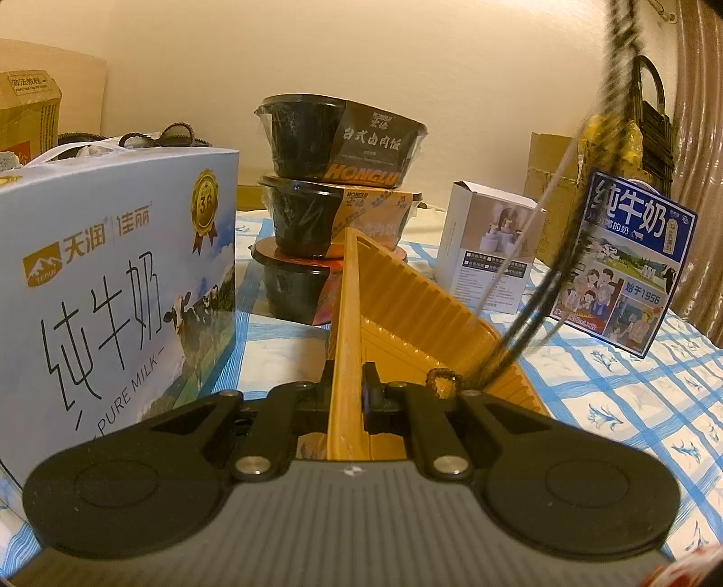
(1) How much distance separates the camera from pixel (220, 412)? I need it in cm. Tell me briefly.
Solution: The camera sees pixel (220, 412) at a depth of 7.9 cm.
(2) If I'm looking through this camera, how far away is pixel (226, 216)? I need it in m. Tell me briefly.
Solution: Pixel (226, 216) sits 0.266 m from the camera.
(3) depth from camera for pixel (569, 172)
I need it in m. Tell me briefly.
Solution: The range from the camera to pixel (569, 172) is 0.800 m.
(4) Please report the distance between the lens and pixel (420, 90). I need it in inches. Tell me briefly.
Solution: Pixel (420, 90) sits 43.6 in from the camera.
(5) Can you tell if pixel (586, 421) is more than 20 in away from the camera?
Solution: No
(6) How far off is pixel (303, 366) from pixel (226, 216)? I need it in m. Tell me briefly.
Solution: As the crow flies, pixel (226, 216) to pixel (303, 366) is 0.162 m.
